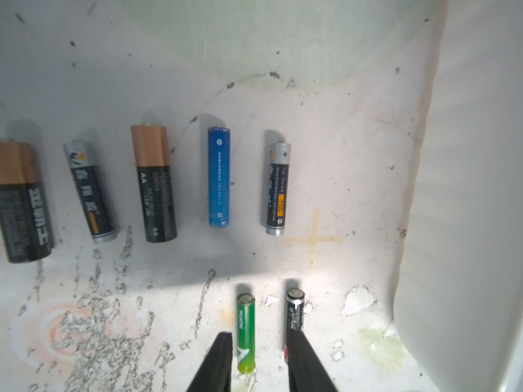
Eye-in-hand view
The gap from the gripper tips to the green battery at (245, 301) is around 1.0 in.
